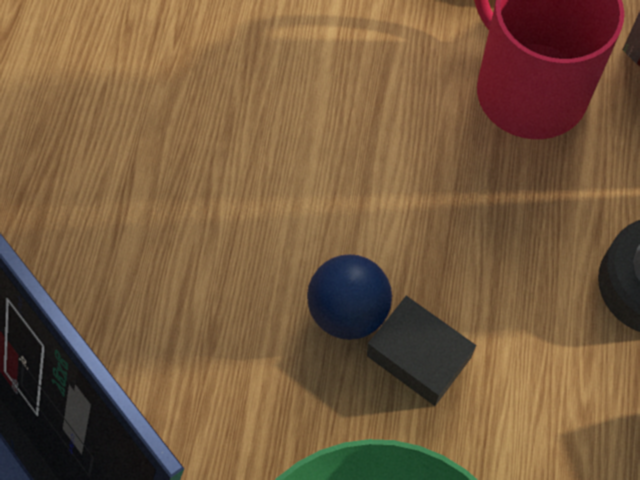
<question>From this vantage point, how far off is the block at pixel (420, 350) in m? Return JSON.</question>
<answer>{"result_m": 0.65}</answer>
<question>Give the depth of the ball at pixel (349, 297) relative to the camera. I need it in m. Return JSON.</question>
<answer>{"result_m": 0.64}</answer>
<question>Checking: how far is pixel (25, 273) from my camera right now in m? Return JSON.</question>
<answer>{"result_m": 0.50}</answer>
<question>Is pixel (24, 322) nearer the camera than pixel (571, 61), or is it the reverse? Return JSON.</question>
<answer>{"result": "pixel (24, 322)"}</answer>
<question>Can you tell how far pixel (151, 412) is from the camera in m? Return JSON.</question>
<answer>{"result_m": 0.67}</answer>
